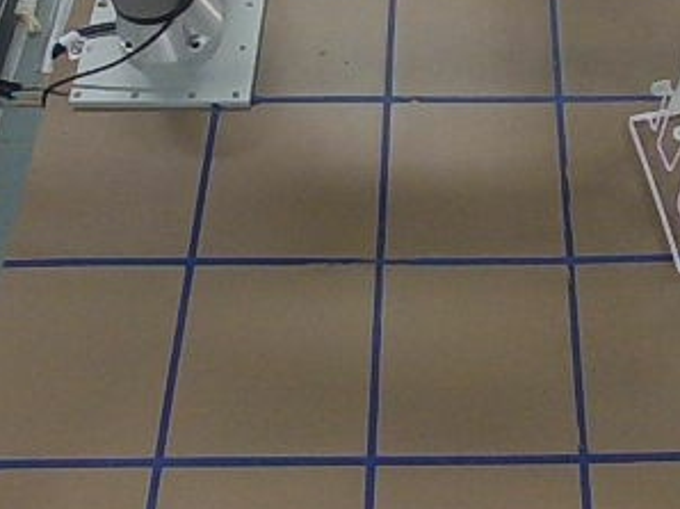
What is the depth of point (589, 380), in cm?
98.8
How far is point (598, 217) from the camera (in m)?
1.091
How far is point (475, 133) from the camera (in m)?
1.153
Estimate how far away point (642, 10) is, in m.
1.260
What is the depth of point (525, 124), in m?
1.160
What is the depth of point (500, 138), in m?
1.151
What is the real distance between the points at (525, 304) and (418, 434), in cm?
20.0
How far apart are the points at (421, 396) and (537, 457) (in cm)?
14.9
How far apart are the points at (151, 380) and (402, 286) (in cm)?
31.3
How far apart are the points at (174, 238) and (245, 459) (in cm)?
29.7
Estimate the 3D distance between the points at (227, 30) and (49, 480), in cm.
61.4
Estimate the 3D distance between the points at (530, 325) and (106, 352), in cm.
50.9
